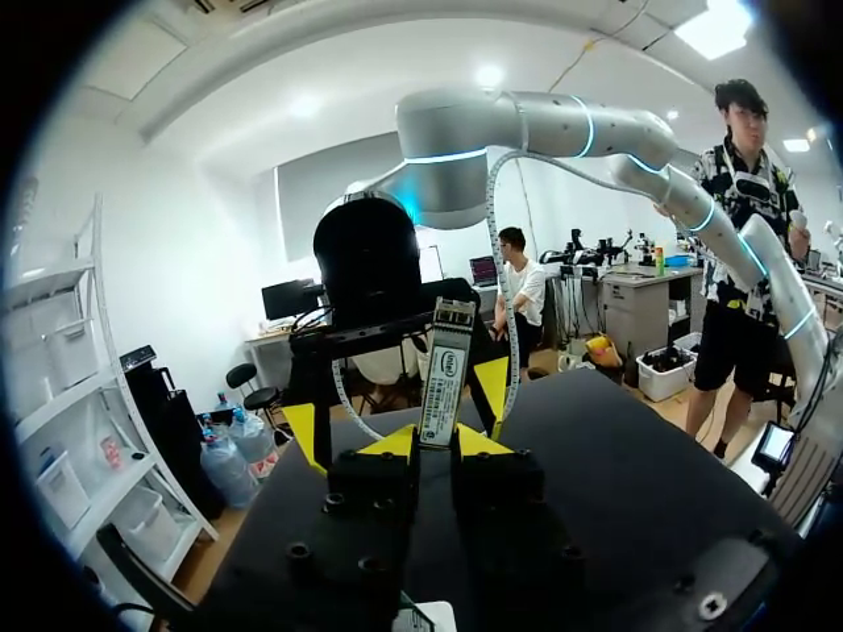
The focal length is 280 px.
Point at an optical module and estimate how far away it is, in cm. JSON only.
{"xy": [444, 373], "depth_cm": 10.0}
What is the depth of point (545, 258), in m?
2.21
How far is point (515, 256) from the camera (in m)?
1.84
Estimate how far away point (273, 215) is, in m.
2.58
